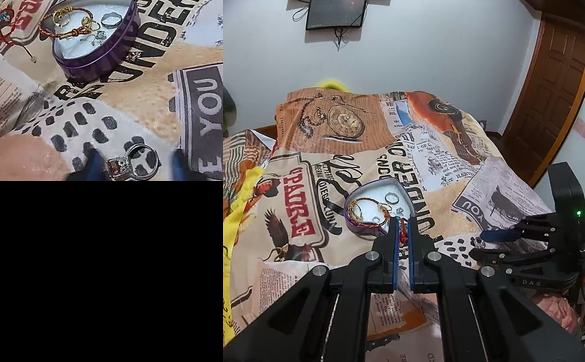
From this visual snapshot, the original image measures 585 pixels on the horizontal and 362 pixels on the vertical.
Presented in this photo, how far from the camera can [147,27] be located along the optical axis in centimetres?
22.1

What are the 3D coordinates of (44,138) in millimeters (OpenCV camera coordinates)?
(-44, 30, 131)

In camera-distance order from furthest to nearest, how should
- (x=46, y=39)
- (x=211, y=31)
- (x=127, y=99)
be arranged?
(x=46, y=39)
(x=211, y=31)
(x=127, y=99)

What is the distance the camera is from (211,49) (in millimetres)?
174

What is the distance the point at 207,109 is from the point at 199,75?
3.0 centimetres

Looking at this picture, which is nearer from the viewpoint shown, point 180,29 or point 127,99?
point 127,99

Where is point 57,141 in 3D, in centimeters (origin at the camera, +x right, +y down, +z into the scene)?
(-3.5, 3.1, 13.0)

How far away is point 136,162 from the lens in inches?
4.57

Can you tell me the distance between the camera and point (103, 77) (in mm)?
201

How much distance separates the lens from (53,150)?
0.413 ft

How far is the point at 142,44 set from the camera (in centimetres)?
21.1

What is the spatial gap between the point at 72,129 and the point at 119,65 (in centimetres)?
9.1

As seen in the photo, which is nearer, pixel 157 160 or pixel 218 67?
pixel 157 160

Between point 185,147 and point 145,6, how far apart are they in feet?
0.576

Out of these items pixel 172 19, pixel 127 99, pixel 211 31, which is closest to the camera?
pixel 127 99

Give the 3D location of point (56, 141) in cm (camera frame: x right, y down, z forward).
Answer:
(-3.5, 3.2, 12.9)

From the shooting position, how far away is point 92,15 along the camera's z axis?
221mm

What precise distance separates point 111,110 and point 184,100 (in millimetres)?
47

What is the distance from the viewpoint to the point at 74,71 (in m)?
0.192

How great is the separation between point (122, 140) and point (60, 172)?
0.042 m

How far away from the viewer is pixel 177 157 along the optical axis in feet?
0.348

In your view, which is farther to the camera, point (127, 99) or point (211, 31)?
point (211, 31)

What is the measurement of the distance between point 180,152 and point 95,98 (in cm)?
6.8
